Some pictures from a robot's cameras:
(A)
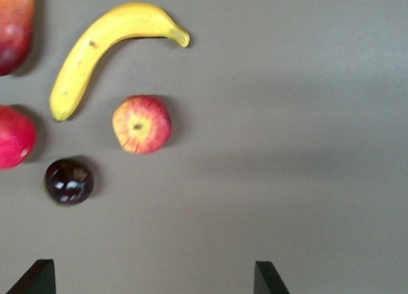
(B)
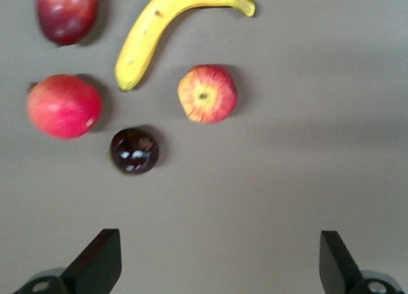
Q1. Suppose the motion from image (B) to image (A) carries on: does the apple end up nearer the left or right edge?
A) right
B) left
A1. B

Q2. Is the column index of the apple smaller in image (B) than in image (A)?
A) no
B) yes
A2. A

